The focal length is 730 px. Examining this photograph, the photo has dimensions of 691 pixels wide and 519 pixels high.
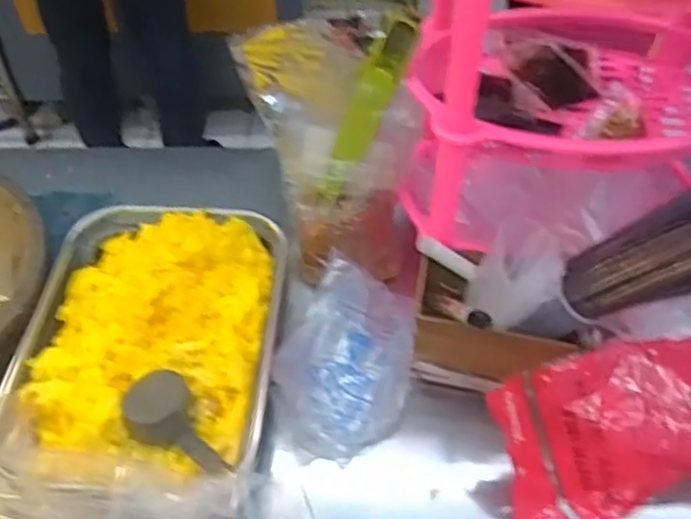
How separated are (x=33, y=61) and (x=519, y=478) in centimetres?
192.7

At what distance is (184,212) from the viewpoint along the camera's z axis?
0.716 metres

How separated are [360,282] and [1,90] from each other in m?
1.803

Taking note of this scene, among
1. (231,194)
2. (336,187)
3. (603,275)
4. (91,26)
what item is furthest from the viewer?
(91,26)

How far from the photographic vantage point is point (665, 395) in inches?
22.06

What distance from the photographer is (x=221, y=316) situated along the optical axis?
0.633 m

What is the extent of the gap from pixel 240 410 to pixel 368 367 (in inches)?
4.74

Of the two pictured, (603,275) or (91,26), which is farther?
(91,26)

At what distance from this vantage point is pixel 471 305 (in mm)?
599

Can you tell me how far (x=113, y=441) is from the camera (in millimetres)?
578

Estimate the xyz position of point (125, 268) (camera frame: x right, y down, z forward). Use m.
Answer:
(-0.204, 0.008, 0.673)

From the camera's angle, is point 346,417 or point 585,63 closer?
point 346,417

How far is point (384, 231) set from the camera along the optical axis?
28.24 inches

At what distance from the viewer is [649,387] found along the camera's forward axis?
56.0 cm

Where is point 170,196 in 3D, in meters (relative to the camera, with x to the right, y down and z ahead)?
(-0.208, -0.075, 0.864)

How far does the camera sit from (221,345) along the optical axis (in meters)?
0.616

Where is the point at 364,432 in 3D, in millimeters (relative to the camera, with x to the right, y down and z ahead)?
(16, 145, 610)

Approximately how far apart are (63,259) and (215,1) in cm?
124.1

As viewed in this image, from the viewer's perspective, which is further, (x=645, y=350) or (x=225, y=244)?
(x=225, y=244)

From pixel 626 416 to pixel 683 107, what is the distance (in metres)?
0.297

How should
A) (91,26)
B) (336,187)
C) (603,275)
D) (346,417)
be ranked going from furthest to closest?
(91,26), (336,187), (346,417), (603,275)

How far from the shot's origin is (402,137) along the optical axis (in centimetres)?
65.7

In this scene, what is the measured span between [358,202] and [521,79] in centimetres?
18.5
